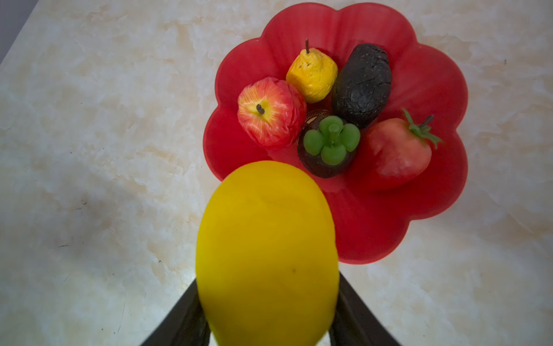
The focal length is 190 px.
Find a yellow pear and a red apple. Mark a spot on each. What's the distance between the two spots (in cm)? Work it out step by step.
Yellow pear: at (312, 74), depth: about 20.1 cm
Red apple: at (270, 112), depth: about 17.9 cm
Offset in the image plane: about 6.1 cm
Depth offset = 20.1 - 17.9 = 2.2 cm
Total distance = sqrt(offset in the image plane^2 + depth offset^2) = sqrt(6.1^2 + 2.2^2) = 6.5 cm
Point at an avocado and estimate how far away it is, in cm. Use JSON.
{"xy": [362, 83], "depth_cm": 18.9}
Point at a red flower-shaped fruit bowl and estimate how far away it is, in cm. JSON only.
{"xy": [419, 74], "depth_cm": 19.8}
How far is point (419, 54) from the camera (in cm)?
19.2
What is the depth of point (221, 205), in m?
0.083
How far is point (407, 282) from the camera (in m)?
0.203
